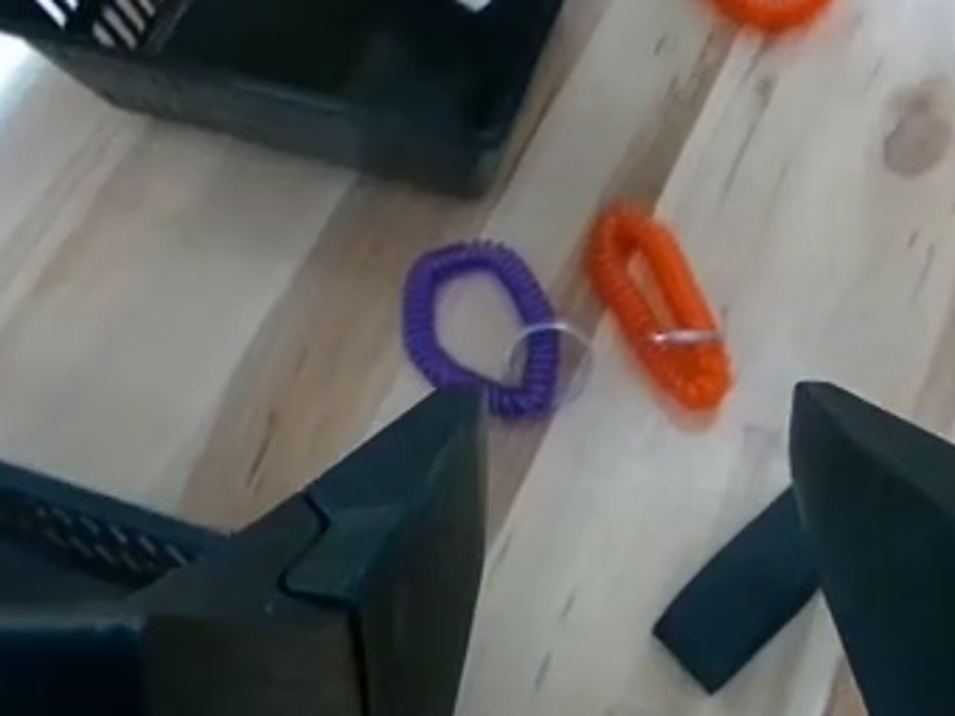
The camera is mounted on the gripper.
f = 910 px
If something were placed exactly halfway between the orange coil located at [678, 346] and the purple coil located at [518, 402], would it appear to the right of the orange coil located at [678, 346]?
No.

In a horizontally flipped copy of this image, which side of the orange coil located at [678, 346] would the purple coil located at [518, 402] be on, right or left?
Right.

